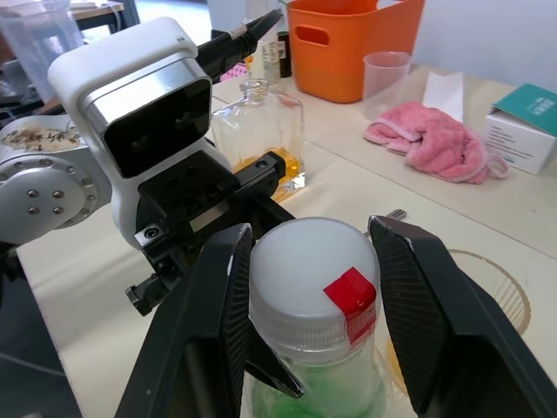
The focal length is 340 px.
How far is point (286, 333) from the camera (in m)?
0.09
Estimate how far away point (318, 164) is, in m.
0.47
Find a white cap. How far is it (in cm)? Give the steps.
Pixel: (314, 267)
Opposite edges: (315, 218), (315, 362)
Size in pixels = 362 − 218 = 144 px
Real size ≈ 4.1 cm
Depth = focal length × real size ÷ size in pixels = 340 × 4.1 ÷ 144 = 9.7 cm
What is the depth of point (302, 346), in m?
0.09
